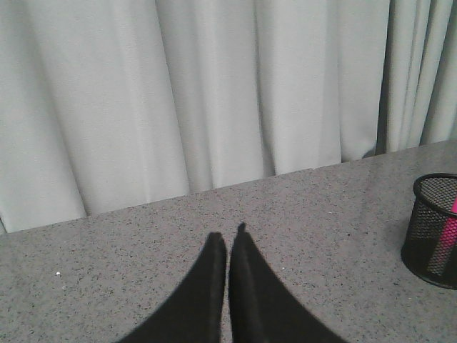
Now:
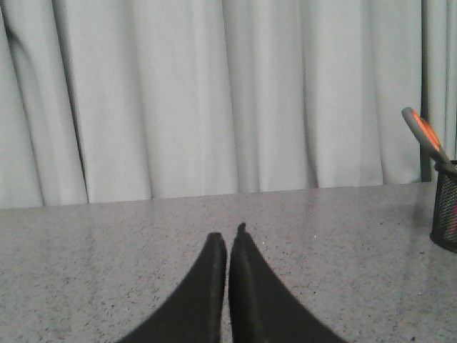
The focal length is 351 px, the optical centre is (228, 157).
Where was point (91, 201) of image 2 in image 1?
[8, 226]
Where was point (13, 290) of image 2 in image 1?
out of view
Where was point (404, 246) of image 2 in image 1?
[375, 274]
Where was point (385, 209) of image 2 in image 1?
[349, 209]
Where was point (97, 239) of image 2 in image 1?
[21, 301]
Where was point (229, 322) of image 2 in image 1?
on the gripper
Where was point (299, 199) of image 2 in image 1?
[258, 199]
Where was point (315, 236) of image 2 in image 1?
[281, 265]
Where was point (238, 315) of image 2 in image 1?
on the gripper
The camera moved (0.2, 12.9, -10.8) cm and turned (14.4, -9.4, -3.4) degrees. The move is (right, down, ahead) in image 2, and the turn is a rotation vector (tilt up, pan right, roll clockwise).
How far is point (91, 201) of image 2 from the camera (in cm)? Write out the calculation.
In image 1: (8, 226)
Lens distortion: small
Without the rotation = (8, 226) rotated by (-14.4, 9.4, 3.4) degrees = (62, 302)
Shift in y = 302 - 201 = 101 px
Pixels from centre = 302 - 157 = 145 px
Depth = (focal length * move down - pixels from centre * move ahead) / shift = (351 * 12.9 - 145 * (-10.8)) / 101 = (4527.9 - (-1566)) / 101 = 6093.9 / 101 = 60.3 cm
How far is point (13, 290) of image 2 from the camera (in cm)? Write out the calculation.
In image 1: out of view, so can't triangulate
Depth by eye ≈ 36.4 cm
